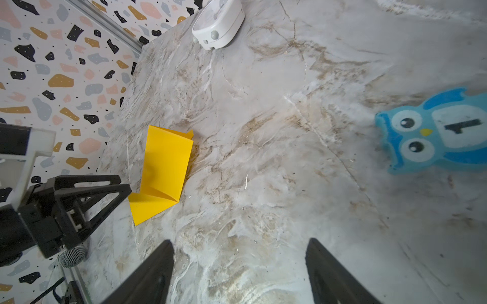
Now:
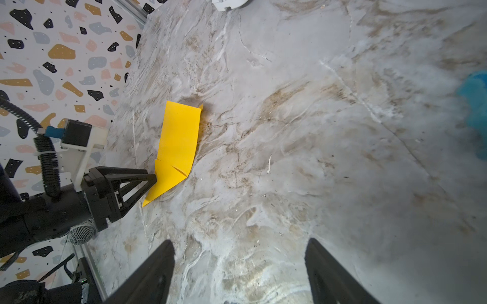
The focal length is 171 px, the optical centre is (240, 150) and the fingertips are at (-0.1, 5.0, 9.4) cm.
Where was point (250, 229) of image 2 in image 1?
[231, 239]
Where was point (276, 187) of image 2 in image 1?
[252, 201]
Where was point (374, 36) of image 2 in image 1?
[321, 79]
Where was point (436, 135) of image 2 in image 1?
[363, 156]
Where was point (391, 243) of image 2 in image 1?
[336, 242]
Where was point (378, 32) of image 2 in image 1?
[324, 75]
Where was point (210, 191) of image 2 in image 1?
[197, 207]
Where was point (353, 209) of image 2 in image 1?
[309, 216]
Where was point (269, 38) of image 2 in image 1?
[246, 74]
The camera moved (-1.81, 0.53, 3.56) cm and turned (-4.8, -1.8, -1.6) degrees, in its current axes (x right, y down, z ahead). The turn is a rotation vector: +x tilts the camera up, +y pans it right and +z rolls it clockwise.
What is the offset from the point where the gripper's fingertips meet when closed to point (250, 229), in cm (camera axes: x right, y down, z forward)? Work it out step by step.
Same point in image 1: (231, 239)
Lens distortion: small
Corrected for the turn = (231, 239) rotated by (4.8, 1.8, 1.6) degrees = (234, 221)
Parallax in x = 234 - 250 = -16 px
Pixels from centre = 234 - 240 = -6 px
Depth = (focal length · move right - pixels from centre · move ahead) / parallax = (171 · (-1.81) - (-6) · 3.56) / (-16) = (-309.51 - (-21.36)) / (-16) = -288.15 / (-16) = 18.0 cm
Right of the camera ≈ 1.1 cm
Down from the camera ≈ 7.8 cm
Offset = (right, down, depth) - fingertips = (1.1, 7.8, 18.0) - (-0.1, 5.0, 9.4) = (1.2, 2.8, 8.6) cm
Between the fingers? no
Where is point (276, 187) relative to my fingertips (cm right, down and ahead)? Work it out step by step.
Same point in image 1: (252, 201)
Lens distortion: small
Corrected for the turn = (252, 201) rotated by (4.8, 1.8, 1.6) degrees = (256, 186)
Parallax in x = 256 - 276 = -20 px
Pixels from centre = 256 - 240 = 16 px
Depth = (focal length · move right - pixels from centre · move ahead) / parallax = (171 · (-1.81) - 16 · 3.56) / (-20) = (-309.51 - 56.96) / (-20) = -366.47 / (-20) = 18.3 cm
Right of the camera ≈ 3.9 cm
Down from the camera ≈ 3.8 cm
Offset = (right, down, depth) - fingertips = (3.9, 3.8, 18.3) - (-0.1, 5.0, 9.4) = (4.0, -1.2, 8.9) cm
Between the fingers? no
